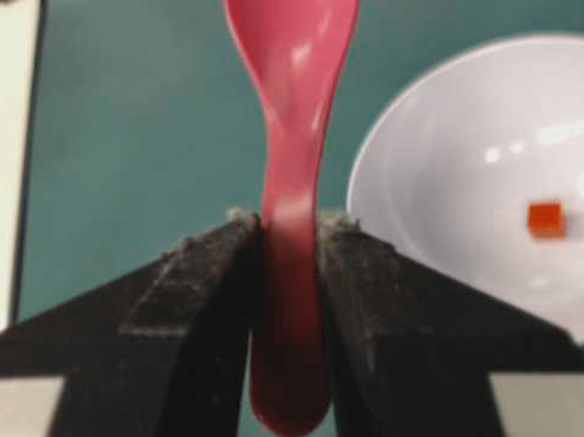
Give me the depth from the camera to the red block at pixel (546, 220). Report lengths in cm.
Somewhere near 35.3 cm.

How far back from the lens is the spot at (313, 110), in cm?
About 15.8 cm.

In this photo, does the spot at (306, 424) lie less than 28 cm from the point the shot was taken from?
yes

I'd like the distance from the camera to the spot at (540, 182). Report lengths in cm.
The depth is 37.5 cm.

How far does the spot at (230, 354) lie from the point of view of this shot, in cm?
Close to 12.2 cm.

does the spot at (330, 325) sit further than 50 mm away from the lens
yes

